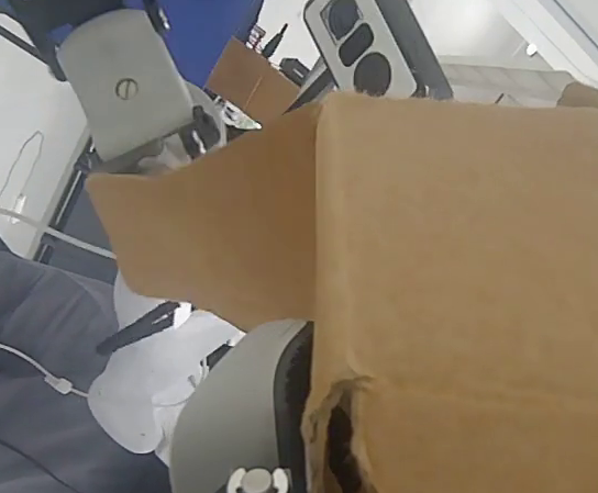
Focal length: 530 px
Operator: If you stretched a string from the surface at (333, 4) straight to the surface at (222, 456), how long would it be? (in mm)
Robot: 201
Operator: Is it more than 230 millimetres from the camera to the surface at (450, 212)? (yes/no)
Robot: No
Operator: Where along the depth axis is the surface at (333, 4), counting from the camera? (in mm)
Robot: 240
Operator: How much deeper does the surface at (80, 373) sit in the image than the surface at (518, 181)? (in mm)
Robot: 689
Operator: At what distance from the camera does the surface at (222, 456) appear? (in mm)
Robot: 95
Operator: How much greater is the camera distance to the surface at (12, 294) than to the surface at (536, 154)? (in mm)
Robot: 696
Operator: How far are the surface at (12, 294) and the surface at (450, 212) from each other? (in mm)
Robot: 848
